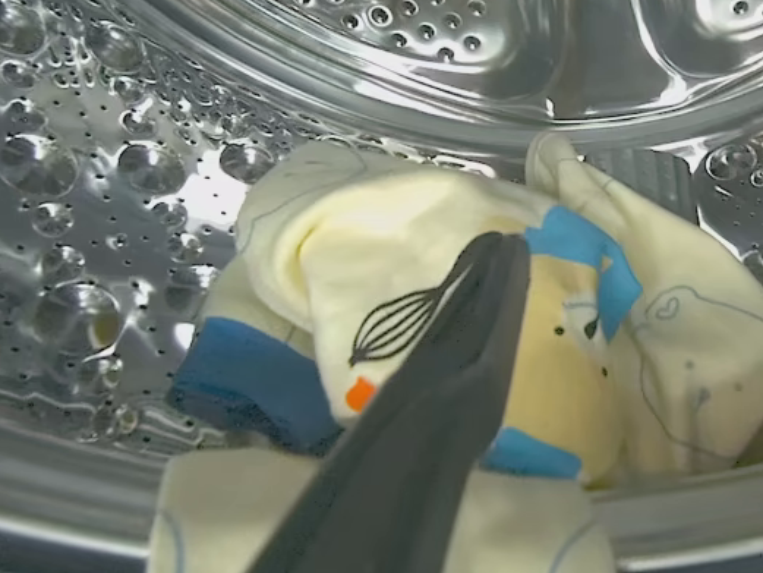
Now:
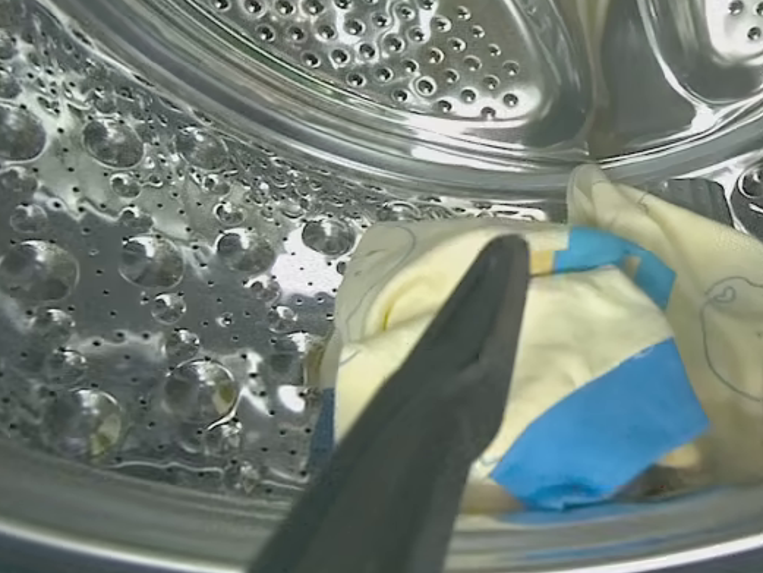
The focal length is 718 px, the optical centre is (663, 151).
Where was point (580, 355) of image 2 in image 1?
hidden
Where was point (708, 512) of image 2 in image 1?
[642, 509]
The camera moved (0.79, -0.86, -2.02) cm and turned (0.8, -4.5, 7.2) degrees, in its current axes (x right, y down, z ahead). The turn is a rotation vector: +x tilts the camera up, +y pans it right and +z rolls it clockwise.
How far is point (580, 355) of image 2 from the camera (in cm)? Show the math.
Same point in image 1: hidden, so can't triangulate
Depth by eye ≈ 23.6 cm
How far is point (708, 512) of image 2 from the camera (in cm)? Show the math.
Same point in image 1: (642, 509)
Lens distortion: small
Without the rotation = (642, 509) rotated by (-0.8, 4.5, -7.2) degrees = (745, 519)
Parallax in x = 745 - 708 = 37 px
Pixels from centre = 745 - 663 = 82 px
Depth = (focal length × move right - pixels from centre × move ahead) / parallax = (718 × 0.79 - 82 × (-2.02)) / 37 = (567.22 - (-165.64)) / 37 = 732.86 / 37 = 19.8 cm
